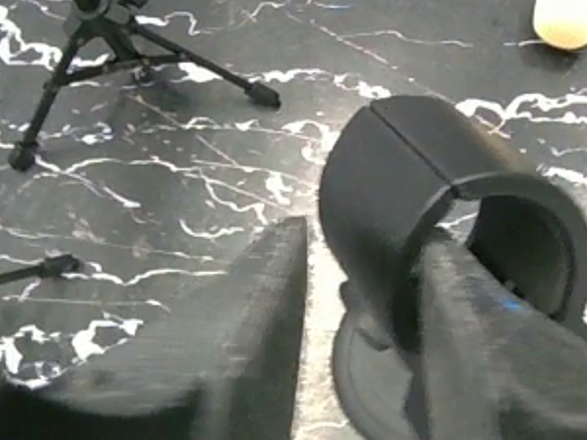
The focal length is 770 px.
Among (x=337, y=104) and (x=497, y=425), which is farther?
(x=337, y=104)

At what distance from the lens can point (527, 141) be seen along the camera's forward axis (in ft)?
1.607

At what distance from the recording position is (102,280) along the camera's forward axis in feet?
1.653

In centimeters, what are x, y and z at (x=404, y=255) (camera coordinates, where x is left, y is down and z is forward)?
(-2.0, 0.6, 14.0)

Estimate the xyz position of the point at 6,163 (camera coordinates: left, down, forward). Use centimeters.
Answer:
(19.1, -3.9, 53.3)

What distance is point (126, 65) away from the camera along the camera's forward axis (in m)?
0.518

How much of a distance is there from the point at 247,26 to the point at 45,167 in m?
0.166

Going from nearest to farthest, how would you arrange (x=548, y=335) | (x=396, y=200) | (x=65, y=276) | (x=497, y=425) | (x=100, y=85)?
1. (x=497, y=425)
2. (x=548, y=335)
3. (x=396, y=200)
4. (x=65, y=276)
5. (x=100, y=85)

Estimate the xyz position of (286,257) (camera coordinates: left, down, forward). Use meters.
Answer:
(0.001, 0.006, 0.122)

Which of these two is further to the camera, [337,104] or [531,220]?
[337,104]

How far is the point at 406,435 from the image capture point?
44.2 cm

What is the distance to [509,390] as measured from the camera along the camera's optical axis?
7.0cm

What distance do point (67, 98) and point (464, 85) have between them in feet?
0.896

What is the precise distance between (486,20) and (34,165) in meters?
0.324

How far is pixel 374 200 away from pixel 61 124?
1.401 ft

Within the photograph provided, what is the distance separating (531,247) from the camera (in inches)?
6.27

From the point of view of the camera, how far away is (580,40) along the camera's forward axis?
476 mm

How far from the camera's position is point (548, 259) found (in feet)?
0.513

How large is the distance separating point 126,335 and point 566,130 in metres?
0.310

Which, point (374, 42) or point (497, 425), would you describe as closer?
point (497, 425)

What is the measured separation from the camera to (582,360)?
81 millimetres

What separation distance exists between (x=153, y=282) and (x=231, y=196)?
7.3 centimetres

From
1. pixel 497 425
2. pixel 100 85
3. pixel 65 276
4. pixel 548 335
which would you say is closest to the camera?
pixel 497 425
